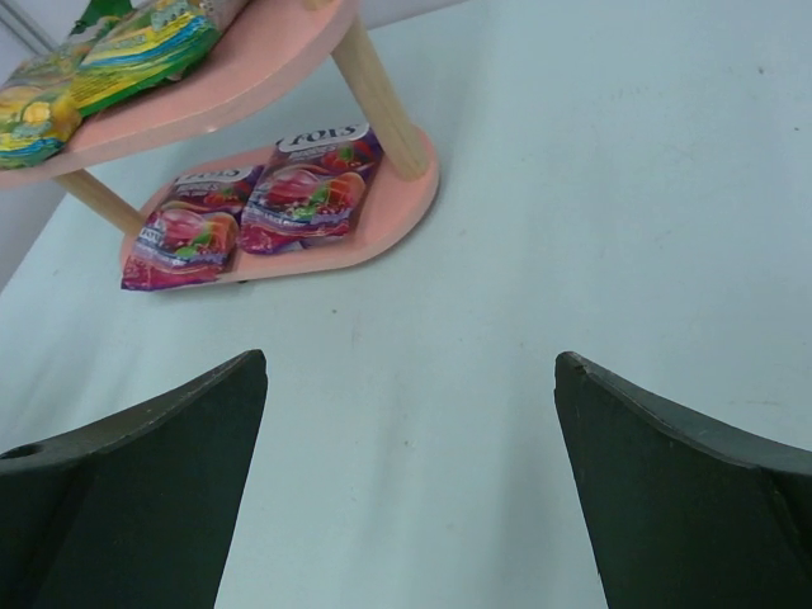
Query: Tell me which of the wooden post at pixel (359, 64) and the bottom board at pixel (396, 203) sits nearer to the lens.
a: the wooden post
b: the bottom board
Result: a
Query: How wide must the gripper open to fit around the wooden post at pixel (359, 64)?
a: 5.0 cm
b: 2.9 cm
Result: b
